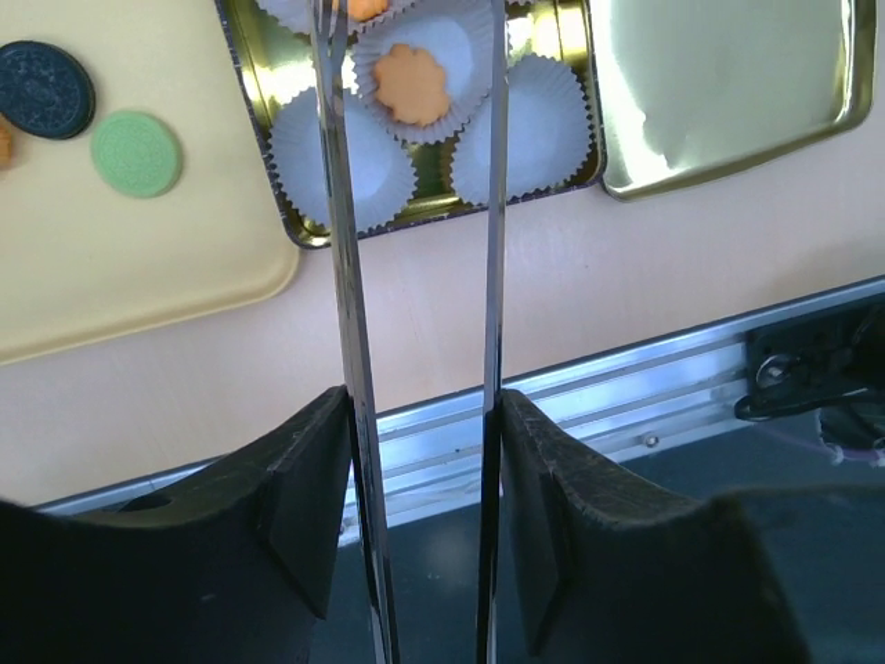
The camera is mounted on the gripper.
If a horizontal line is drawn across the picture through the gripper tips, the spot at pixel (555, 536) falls below it.
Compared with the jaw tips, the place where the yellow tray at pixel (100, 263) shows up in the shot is higher.
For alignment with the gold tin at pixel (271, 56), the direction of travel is left.
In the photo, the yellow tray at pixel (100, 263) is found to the left of the gripper.
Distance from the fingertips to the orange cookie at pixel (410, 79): 20.2 centimetres.
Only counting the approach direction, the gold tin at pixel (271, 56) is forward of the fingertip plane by 19.6 centimetres.
